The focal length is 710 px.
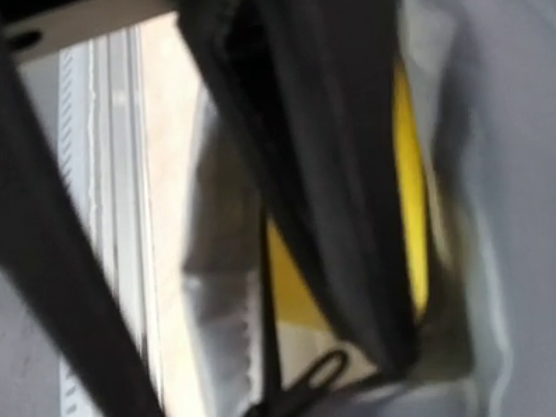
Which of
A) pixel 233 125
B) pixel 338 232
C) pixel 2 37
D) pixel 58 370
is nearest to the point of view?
pixel 2 37

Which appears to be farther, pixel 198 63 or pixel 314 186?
pixel 198 63

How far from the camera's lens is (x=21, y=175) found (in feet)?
0.23

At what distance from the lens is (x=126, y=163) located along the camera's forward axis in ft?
1.35

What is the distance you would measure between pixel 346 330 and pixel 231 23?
49 mm

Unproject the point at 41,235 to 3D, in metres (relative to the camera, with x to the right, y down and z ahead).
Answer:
(-0.025, 0.003, 0.072)

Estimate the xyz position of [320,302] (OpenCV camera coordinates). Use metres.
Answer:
(0.007, 0.015, 0.111)

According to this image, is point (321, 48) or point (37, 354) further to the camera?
point (37, 354)

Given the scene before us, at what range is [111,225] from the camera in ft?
1.36

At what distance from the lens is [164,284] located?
35.1cm

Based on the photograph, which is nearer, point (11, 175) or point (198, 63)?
point (11, 175)

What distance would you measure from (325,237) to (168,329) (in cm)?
25.8

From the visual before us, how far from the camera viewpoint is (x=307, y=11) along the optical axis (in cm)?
7.7

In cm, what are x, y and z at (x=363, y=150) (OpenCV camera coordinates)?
(1.0, -0.7, 8.3)

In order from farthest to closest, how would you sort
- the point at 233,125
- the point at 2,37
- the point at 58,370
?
the point at 58,370
the point at 233,125
the point at 2,37

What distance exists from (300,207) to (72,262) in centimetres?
4.5

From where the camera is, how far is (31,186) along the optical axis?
0.07 m

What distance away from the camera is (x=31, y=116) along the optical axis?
7.0cm

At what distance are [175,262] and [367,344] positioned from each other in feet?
0.84

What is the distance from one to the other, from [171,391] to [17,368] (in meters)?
0.23

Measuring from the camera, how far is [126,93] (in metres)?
0.43

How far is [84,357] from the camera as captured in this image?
3.01 inches
